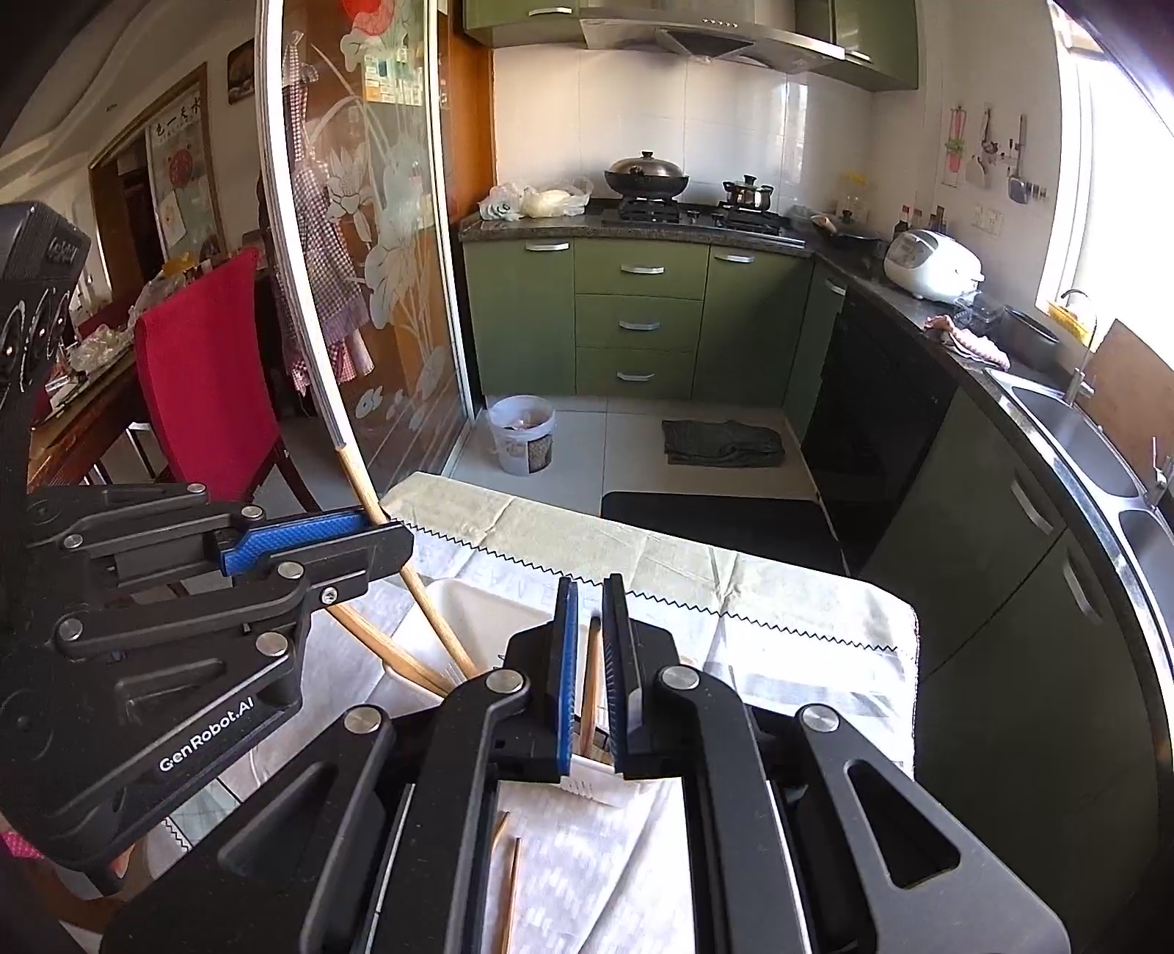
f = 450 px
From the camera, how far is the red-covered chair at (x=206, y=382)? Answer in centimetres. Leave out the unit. 73.2
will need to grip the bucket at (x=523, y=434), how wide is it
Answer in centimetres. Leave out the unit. 22.3
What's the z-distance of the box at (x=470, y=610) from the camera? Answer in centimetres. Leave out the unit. 22.8
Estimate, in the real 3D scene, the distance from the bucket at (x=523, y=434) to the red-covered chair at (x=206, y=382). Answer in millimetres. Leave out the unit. 993
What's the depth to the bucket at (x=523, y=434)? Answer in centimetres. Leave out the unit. 148.4
